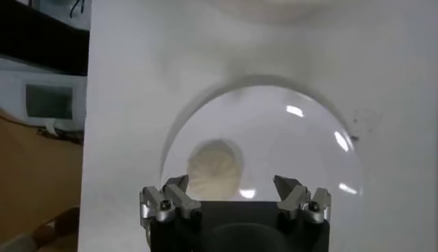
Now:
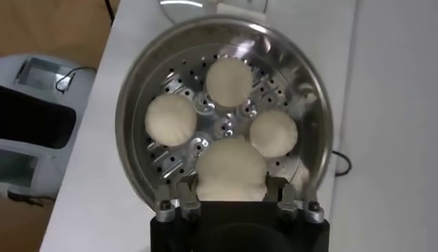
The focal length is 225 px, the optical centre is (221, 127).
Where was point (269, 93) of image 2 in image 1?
out of view
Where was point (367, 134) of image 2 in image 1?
out of view
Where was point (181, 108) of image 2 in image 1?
out of view
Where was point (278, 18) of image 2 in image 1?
out of view
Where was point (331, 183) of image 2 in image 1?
out of view
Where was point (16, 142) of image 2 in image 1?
[48, 75]
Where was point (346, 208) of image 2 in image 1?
out of view
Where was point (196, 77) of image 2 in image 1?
out of view
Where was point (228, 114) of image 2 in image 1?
out of view
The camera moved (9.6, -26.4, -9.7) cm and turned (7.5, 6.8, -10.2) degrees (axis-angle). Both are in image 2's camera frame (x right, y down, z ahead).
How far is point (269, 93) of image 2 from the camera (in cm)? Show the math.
Match in image 1: out of view, so can't triangulate
Depth by eye: about 37.9 cm
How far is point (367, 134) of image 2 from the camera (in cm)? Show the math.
Match in image 1: out of view, so can't triangulate
Depth by eye: about 55.2 cm
